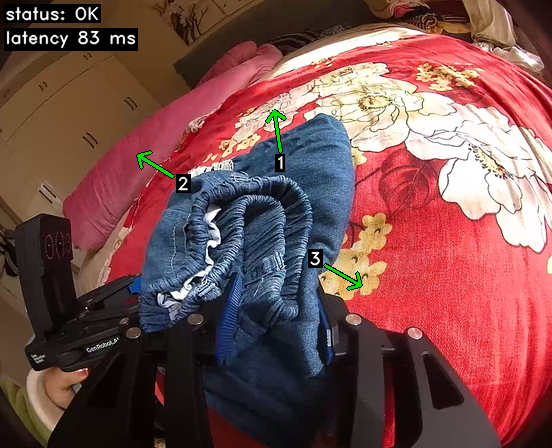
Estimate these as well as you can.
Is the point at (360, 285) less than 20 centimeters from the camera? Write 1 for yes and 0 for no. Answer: 1
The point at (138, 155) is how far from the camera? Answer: That's 59.0 centimeters.
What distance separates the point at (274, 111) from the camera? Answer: Maybe 30.2 centimeters.
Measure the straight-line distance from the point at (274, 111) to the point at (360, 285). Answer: It comes to 29.8 centimeters.
